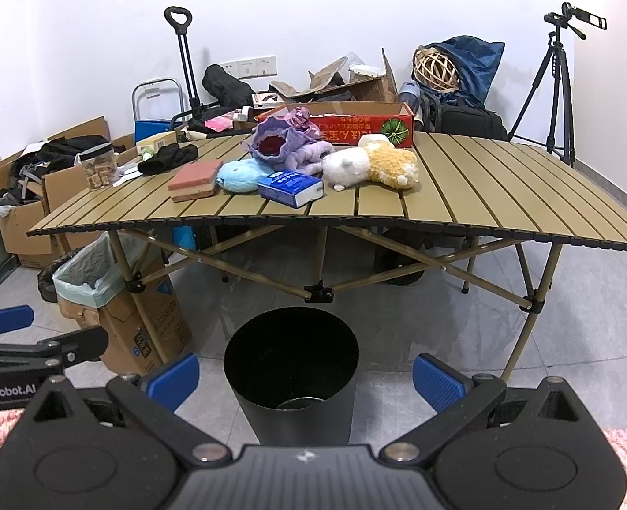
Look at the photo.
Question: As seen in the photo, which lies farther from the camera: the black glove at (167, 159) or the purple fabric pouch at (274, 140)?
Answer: the black glove

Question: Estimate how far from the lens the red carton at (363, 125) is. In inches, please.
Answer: 25.4 inches

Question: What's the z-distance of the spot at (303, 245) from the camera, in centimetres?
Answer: 132.5 centimetres

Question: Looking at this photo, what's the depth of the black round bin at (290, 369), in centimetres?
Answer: 65.1 centimetres

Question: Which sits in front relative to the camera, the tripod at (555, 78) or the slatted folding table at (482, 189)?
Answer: the slatted folding table

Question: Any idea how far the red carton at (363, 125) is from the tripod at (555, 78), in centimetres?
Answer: 94.8 centimetres

